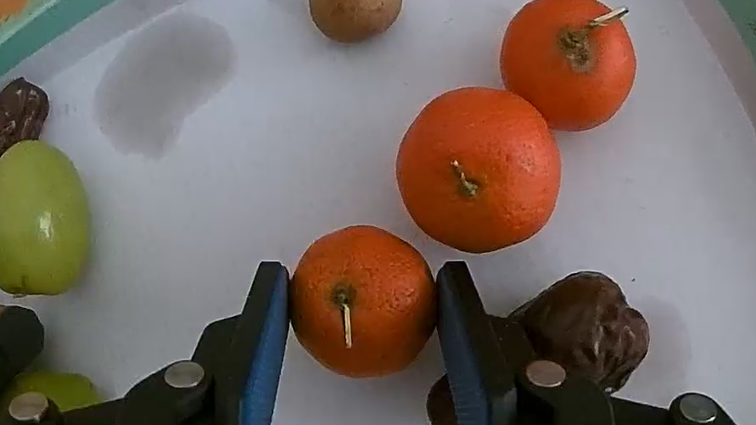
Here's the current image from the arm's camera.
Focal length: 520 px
In the picture, is moving to the wrinkly dark fruit seen at (x=18, y=114) from the centre a move towards or away from the left edge? towards
If the orange seen at (x=479, y=167) is nudged a bit to the left in the camera view, does the horizontal gap between it and the smooth green fruit seen at (x=31, y=217) shrink? yes
Reading the photo row by row from the top, which of the smooth green fruit seen at (x=31, y=217) or the wrinkly dark fruit seen at (x=18, y=114) would you reach first? the wrinkly dark fruit
Which statement about distance from the camera is true: the orange seen at (x=479, y=167) is nearer or the wrinkly dark fruit seen at (x=18, y=114) is nearer? the orange is nearer
In a horizontally flipped copy of this image, which side of the orange seen at (x=479, y=167) would the wrinkly dark fruit seen at (x=18, y=114) be on, left or right? right
